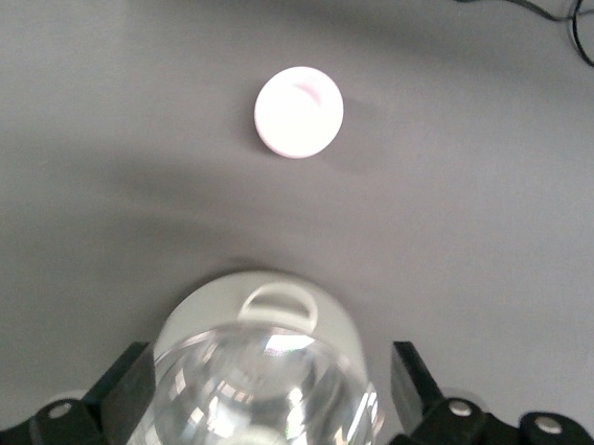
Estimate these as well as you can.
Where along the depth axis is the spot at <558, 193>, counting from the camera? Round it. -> 19 inches
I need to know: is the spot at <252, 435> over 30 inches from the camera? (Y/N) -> N
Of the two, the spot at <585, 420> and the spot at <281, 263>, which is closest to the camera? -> the spot at <281, 263>
